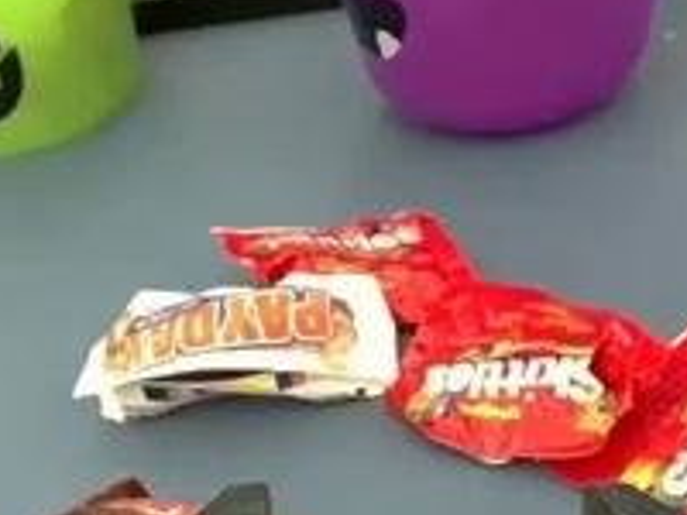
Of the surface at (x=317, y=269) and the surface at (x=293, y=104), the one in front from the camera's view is the surface at (x=317, y=269).
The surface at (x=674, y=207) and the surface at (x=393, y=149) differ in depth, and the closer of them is the surface at (x=674, y=207).
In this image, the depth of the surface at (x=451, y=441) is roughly 31.3 centimeters.
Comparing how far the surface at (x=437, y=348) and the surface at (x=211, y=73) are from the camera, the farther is the surface at (x=211, y=73).
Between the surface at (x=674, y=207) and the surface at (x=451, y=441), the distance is 13.6 centimeters.
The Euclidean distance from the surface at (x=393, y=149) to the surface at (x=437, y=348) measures 13.8 centimeters.
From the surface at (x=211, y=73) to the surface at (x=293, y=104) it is 6.6 centimeters.
